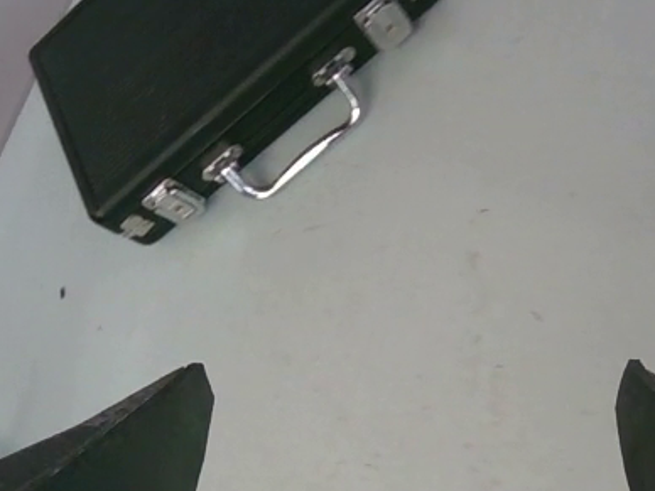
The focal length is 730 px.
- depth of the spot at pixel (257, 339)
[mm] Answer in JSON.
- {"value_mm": 508}
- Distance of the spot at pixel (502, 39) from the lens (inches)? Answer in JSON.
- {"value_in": 19.3}
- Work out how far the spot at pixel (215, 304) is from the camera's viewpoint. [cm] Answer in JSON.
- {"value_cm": 53.8}
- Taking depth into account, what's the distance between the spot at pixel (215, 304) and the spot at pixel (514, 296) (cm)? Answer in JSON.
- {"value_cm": 22.3}
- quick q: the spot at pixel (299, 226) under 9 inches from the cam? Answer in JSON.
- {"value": false}
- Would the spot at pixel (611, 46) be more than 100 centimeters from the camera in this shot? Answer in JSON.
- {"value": false}
